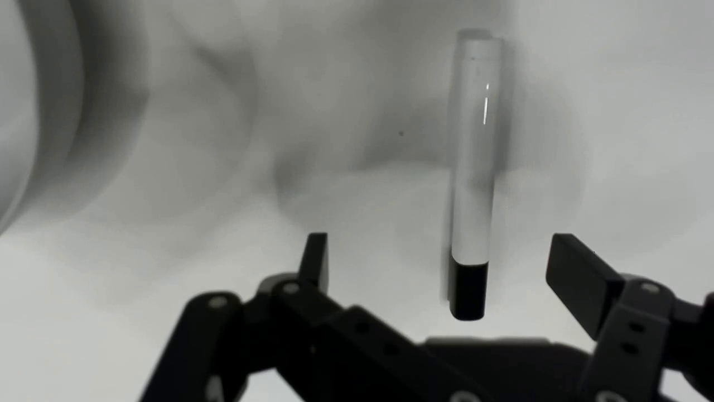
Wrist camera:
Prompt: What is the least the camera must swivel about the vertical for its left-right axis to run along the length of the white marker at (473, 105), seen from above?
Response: About 86 degrees.

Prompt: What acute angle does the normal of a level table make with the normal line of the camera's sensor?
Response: About 22 degrees.

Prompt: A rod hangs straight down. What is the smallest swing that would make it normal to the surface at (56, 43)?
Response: About 76 degrees.

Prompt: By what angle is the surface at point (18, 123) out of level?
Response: About 12 degrees.

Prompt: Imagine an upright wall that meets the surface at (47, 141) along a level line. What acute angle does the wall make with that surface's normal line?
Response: About 79 degrees.

